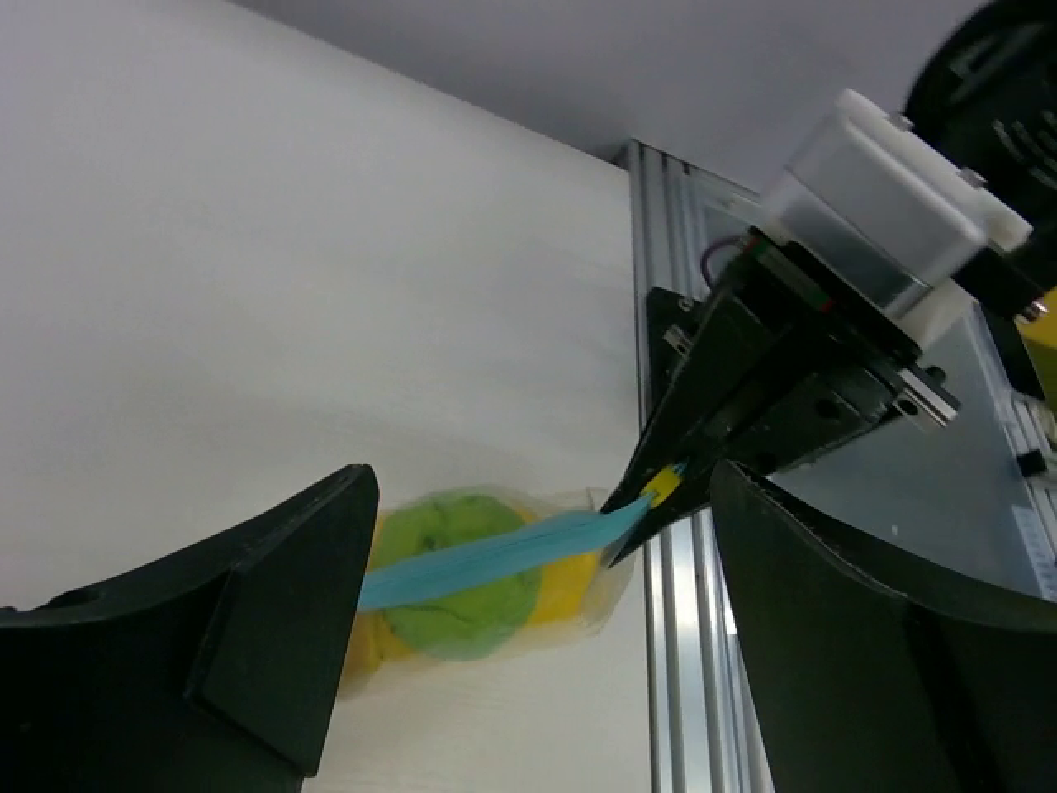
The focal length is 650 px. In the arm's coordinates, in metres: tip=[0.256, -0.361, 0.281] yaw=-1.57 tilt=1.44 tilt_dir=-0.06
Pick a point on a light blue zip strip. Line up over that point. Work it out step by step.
Light blue zip strip: at (426, 577)
Where the gripper would land: (430, 591)
Gap right in the picture ≈ -0.002 m
Gap up in the picture ≈ 0.005 m
Picture right, in the arm's axes = (cos(yaw), sin(yaw)) = (cos(-1.57), sin(-1.57)) = (0.001, -1.000)
Picture up, in the arm's axes = (-sin(yaw), cos(yaw)) = (1.000, 0.001)
Move = gap right * picture right + gap up * picture up = -0.002 * (0.001, -1.000) + 0.005 * (1.000, 0.001) = (0.005, 0.002) m
Target = tip + move = (0.256, -0.361) + (0.005, 0.002) = (0.261, -0.359) m
Length of the move = sqrt(0.005^2 + 0.002^2) = 0.005 m
Lined up before moving (within 0.02 m)? 0.005 < 0.02, so yes
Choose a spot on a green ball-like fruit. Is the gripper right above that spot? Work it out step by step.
Green ball-like fruit: at (459, 626)
Where the gripper would land: (430, 591)
Gap right in the picture ≈ 0.015 m
Gap up in the picture ≈ -0.009 m
Picture right, in the arm's axes = (cos(yaw), sin(yaw)) = (cos(-1.57), sin(-1.57)) = (0.001, -1.000)
Picture up, in the arm's axes = (-sin(yaw), cos(yaw)) = (1.000, 0.001)
Move = gap right * picture right + gap up * picture up = 0.015 * (0.001, -1.000) + (-0.009) * (1.000, 0.001) = (-0.009, -0.015) m
Target = tip + move = (0.256, -0.361) + (-0.009, -0.015) = (0.247, -0.376) m
Length of the move = sqrt((-0.009)^2 + (-0.015)^2) = 0.017 m
Lined up (within 0.02 m)? 0.017 < 0.02, so yes
